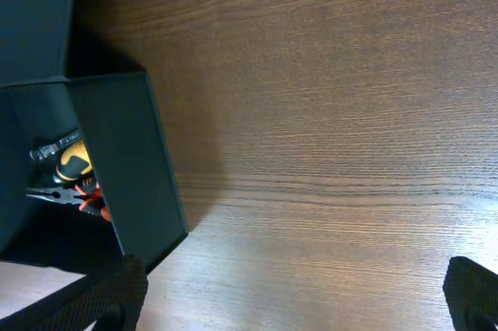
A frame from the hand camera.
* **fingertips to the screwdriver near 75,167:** 0.326 m
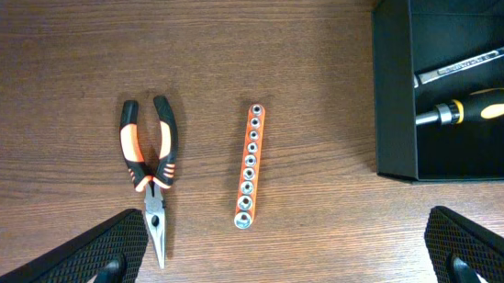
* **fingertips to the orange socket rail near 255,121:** 0.210 m
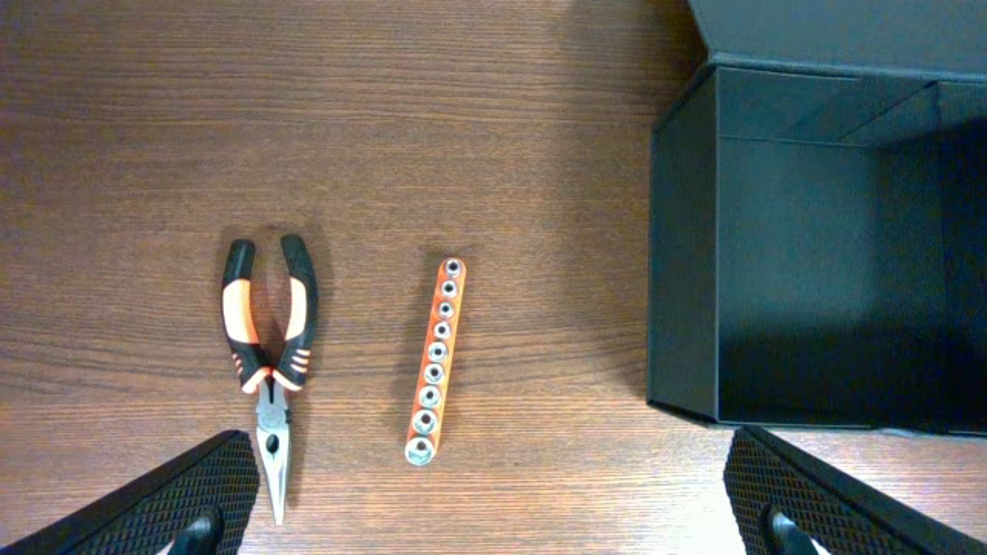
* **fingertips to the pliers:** 0.235 m
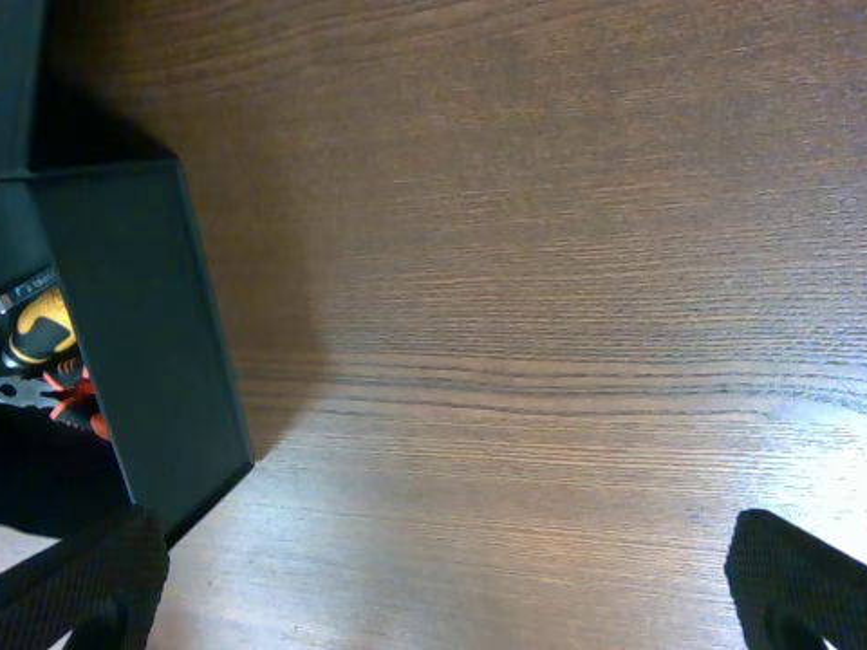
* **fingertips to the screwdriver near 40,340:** 0.328 m
